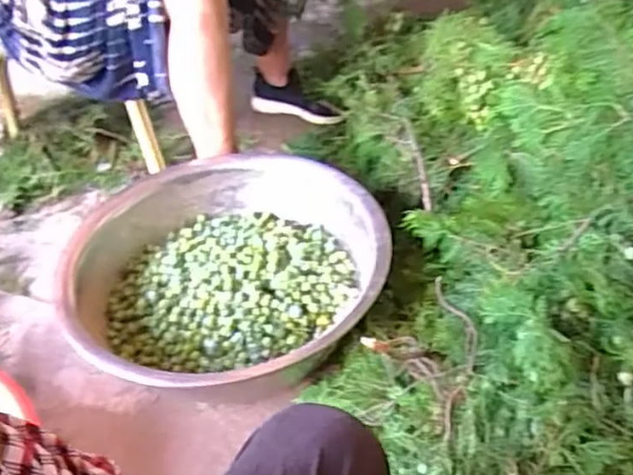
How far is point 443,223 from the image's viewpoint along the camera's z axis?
2.941 ft

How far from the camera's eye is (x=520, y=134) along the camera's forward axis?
1006mm

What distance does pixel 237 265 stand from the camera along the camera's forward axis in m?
0.97

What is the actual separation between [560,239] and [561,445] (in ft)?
0.93

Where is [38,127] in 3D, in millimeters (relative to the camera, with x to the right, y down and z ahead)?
(-529, -210, 1254)

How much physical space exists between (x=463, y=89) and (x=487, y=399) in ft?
1.73

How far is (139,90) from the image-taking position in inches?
40.99

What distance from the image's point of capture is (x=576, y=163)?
923 millimetres

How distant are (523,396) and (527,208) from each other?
1.018ft

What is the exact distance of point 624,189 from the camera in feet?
2.90

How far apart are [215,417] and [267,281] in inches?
8.03

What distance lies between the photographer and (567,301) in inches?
31.06

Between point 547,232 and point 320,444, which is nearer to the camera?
point 320,444

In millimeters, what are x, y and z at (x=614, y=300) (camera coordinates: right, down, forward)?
(367, 78, 777)

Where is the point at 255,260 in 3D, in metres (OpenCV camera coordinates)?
(-0.090, 0.035, 0.968)

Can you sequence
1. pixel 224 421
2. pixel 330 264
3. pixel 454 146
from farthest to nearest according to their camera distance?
pixel 454 146 > pixel 330 264 > pixel 224 421

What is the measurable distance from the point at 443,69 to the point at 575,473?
704 mm

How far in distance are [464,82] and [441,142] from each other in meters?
0.11

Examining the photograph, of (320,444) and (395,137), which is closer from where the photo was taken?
(320,444)

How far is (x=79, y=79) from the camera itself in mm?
1049

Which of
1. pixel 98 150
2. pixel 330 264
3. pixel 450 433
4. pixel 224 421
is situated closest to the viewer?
pixel 450 433

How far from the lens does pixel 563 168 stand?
3.023 ft

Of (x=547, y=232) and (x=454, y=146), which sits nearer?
(x=547, y=232)
